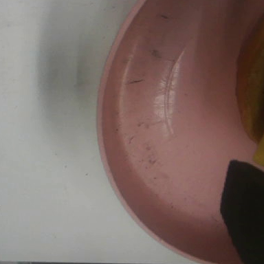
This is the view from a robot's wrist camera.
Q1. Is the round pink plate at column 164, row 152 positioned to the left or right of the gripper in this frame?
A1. Right

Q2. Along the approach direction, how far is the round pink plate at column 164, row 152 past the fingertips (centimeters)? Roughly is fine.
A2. About 9 centimeters

